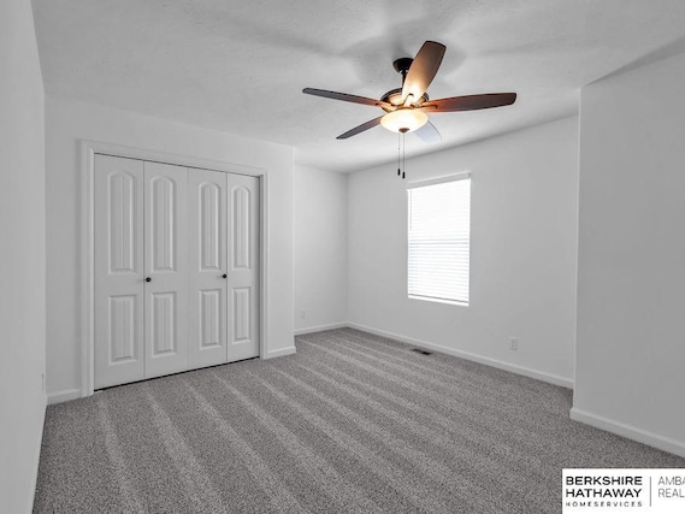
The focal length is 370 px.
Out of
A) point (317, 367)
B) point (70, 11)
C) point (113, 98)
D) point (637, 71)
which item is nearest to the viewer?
point (70, 11)

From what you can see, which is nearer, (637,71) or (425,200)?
(637,71)

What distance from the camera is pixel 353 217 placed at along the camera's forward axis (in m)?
5.96

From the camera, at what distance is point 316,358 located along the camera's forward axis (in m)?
4.32

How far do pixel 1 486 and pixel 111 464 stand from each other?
1.21 metres

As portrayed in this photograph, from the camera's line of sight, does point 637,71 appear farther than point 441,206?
No

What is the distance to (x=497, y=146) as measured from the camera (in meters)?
3.99

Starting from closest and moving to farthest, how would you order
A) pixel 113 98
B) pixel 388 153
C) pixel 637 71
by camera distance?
pixel 637 71 < pixel 113 98 < pixel 388 153

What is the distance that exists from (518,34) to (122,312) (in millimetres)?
3790

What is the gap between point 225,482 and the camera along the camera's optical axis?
80.2 inches

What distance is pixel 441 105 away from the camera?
2233 mm

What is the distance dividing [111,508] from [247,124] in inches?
124

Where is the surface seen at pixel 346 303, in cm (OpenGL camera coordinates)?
(7, -78, -609)

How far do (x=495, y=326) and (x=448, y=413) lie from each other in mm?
1533

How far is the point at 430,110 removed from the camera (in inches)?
90.4

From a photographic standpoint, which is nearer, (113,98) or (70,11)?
(70,11)

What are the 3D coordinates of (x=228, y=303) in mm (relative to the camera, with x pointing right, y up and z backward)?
(-1251, -516, -4072)

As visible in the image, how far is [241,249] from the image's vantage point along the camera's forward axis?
4.17 m

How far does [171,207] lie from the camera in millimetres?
3691

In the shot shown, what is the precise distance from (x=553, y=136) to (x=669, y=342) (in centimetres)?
210

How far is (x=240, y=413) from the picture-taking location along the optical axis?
286cm

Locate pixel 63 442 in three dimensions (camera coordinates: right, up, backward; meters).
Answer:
(-1.82, -1.21, -2.44)

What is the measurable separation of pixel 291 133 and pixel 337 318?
10.3 ft
